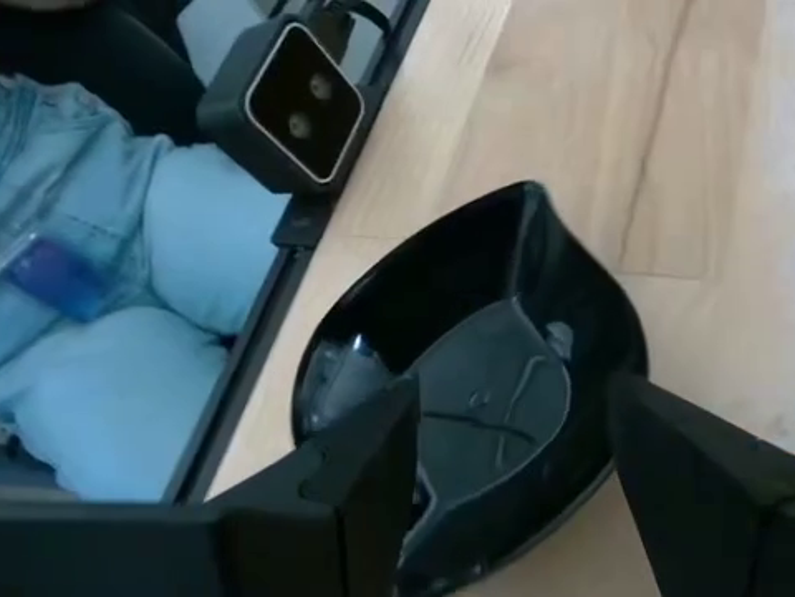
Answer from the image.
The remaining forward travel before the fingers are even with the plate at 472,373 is 32mm.
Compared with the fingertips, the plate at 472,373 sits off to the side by 7mm to the left.
